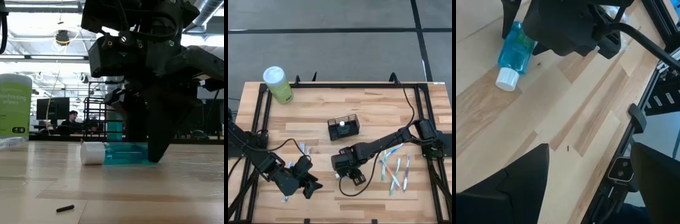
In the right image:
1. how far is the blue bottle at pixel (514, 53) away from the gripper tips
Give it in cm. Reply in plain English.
The distance separating the blue bottle at pixel (514, 53) from the fingertips is 18.4 centimetres.
